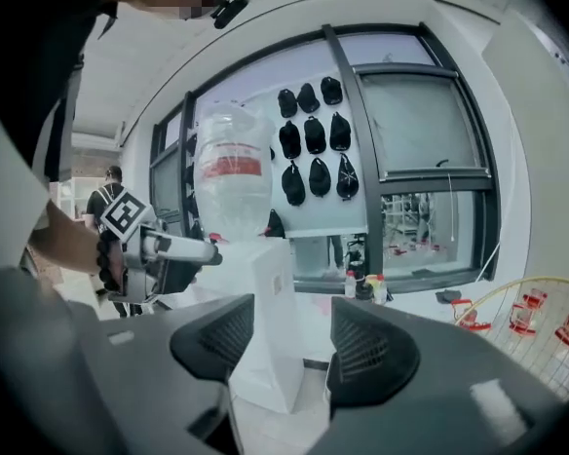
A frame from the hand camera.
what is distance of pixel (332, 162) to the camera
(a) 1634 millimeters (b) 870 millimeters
b
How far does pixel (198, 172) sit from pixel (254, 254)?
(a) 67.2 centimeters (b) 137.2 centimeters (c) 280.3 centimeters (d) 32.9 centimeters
d
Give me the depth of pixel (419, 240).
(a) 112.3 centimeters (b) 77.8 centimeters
b
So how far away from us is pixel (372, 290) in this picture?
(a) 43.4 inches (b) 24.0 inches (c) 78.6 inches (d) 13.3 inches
b
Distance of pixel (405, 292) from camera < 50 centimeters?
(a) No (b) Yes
a
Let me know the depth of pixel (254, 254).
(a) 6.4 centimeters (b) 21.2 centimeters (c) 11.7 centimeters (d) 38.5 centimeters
d
